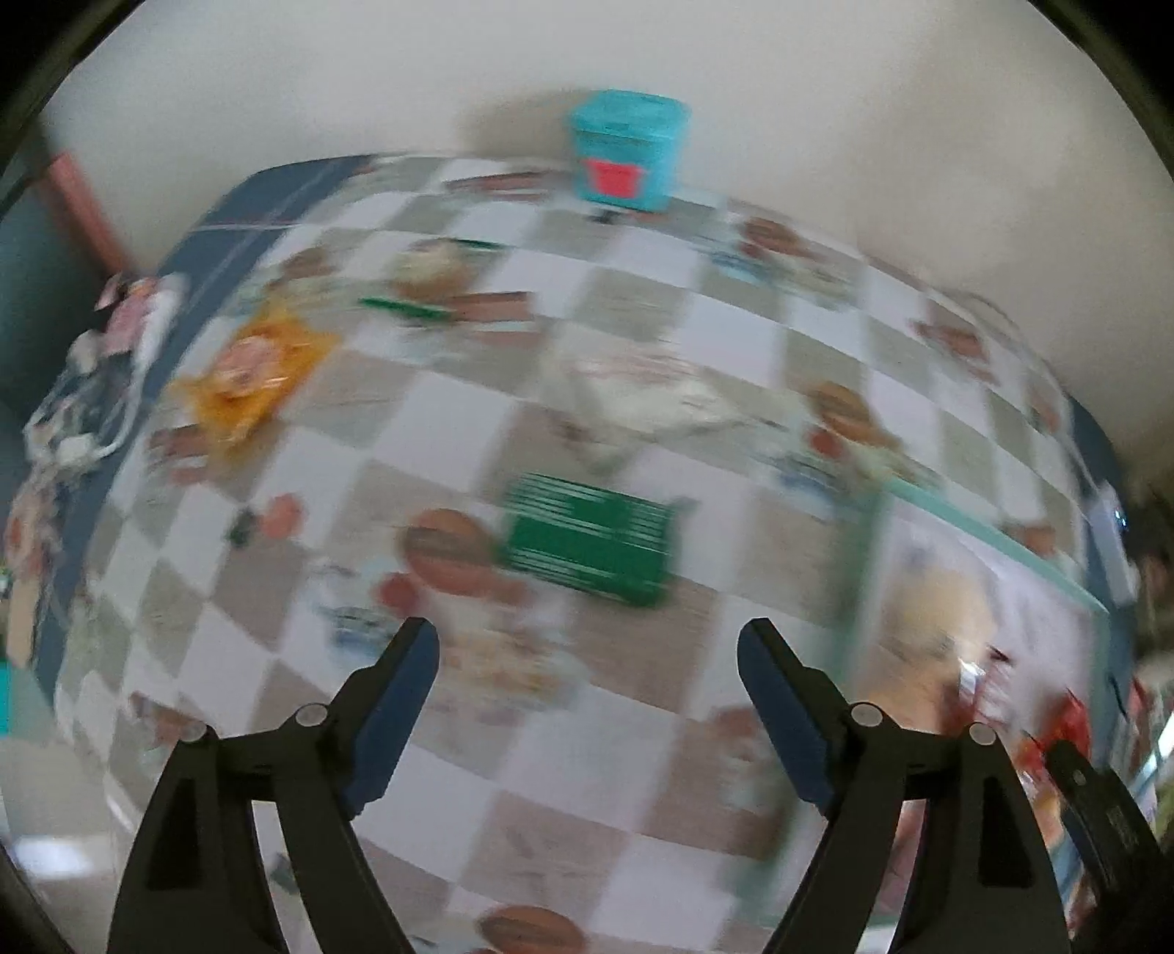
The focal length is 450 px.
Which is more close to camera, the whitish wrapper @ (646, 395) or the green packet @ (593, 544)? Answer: The green packet.
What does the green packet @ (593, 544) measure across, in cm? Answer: 4 cm.
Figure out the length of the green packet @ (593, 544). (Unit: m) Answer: 0.07 m.
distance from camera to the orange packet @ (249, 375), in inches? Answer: 8 in.
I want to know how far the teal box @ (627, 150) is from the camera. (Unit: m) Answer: 0.25 m.
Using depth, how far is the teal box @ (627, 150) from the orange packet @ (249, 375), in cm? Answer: 29 cm.
